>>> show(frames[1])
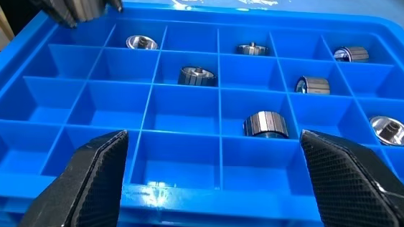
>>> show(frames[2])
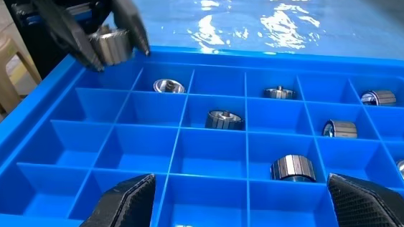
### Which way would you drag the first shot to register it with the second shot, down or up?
down

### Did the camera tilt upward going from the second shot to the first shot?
no

